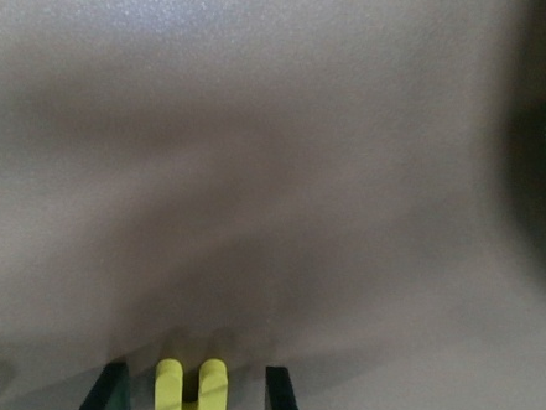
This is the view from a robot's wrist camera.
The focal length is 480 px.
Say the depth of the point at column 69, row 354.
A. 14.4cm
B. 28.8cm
A. 14.4cm
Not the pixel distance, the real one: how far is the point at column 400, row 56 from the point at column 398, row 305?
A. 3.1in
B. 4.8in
A. 3.1in
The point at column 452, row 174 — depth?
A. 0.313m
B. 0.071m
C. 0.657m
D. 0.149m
D. 0.149m
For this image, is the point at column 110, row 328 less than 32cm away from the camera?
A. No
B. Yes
B. Yes
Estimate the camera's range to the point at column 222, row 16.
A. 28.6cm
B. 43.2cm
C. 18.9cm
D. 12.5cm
D. 12.5cm
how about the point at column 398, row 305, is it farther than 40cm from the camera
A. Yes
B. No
B. No
